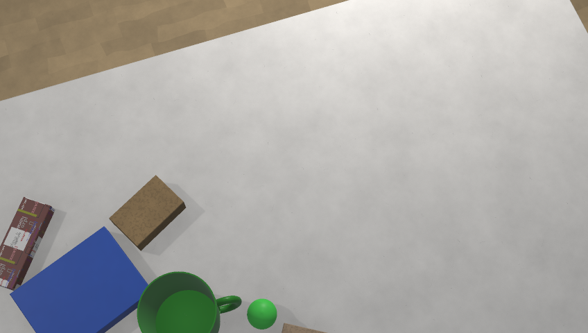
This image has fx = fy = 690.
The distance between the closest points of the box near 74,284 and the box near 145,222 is 1.2 cm.
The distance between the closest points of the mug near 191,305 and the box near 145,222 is 7.8 cm.
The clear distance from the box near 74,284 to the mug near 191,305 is 1.4 cm.
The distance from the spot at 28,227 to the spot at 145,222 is 17.0 cm.
